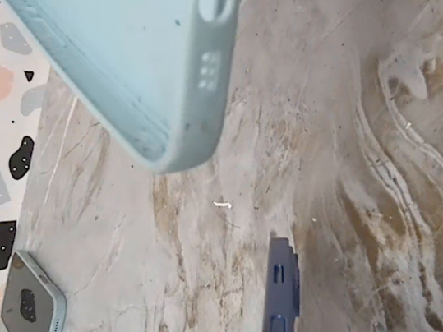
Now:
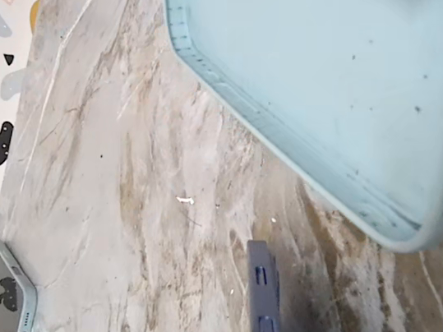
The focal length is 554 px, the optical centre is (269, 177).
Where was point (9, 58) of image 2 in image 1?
[29, 75]
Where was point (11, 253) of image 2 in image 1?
[36, 263]
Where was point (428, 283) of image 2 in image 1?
out of view
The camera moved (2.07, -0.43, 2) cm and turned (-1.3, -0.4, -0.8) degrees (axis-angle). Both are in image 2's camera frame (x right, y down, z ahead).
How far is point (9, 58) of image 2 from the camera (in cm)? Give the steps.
Match in image 1: (29, 75)
Lens distortion: small, but non-square pixels can throw off triangulation
Depth by eye: about 63.3 cm
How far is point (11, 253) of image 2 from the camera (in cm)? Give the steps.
Match in image 1: (36, 263)
Lens distortion: small, but non-square pixels can throw off triangulation
Depth by eye: about 54.0 cm
